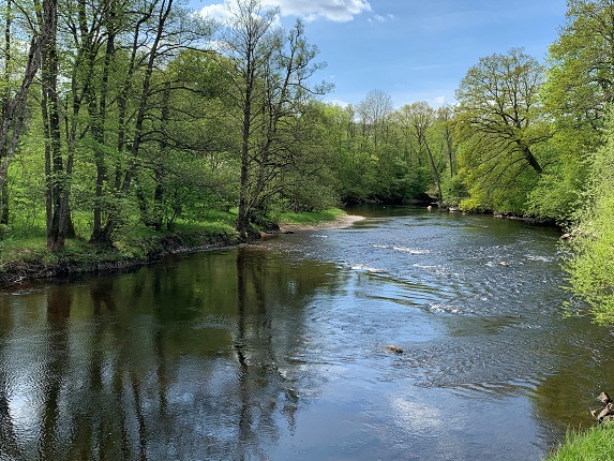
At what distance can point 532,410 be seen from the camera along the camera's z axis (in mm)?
8328

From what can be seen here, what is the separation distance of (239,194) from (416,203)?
167ft

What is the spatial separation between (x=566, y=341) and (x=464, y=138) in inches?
1361

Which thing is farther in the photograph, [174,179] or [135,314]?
[174,179]

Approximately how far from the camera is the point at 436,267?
21678 millimetres

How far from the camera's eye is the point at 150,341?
12283mm

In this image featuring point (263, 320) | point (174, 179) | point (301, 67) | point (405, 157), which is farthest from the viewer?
point (405, 157)

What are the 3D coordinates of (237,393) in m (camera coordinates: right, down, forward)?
(-1.26, 3.00, 9.28)

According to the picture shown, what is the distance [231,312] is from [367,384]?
6.40 metres

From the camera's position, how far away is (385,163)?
2906 inches

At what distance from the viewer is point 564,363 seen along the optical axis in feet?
33.5

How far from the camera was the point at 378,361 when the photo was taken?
432 inches

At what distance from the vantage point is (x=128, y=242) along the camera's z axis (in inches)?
945

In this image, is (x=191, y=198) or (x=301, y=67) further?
(x=301, y=67)

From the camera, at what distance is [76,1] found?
20.7 metres

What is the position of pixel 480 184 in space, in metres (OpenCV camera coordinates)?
(15.74, -4.12, 44.16)

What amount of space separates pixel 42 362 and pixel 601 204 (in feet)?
44.1

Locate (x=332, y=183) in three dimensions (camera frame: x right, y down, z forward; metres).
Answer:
(2.52, -4.44, 47.45)

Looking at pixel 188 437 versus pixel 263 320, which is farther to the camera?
pixel 263 320

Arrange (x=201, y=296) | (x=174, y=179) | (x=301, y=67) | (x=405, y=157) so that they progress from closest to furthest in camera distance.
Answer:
1. (x=201, y=296)
2. (x=174, y=179)
3. (x=301, y=67)
4. (x=405, y=157)

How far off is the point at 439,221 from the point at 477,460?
127 feet

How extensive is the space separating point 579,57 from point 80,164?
3120 centimetres

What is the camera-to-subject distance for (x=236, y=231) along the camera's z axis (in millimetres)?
32165
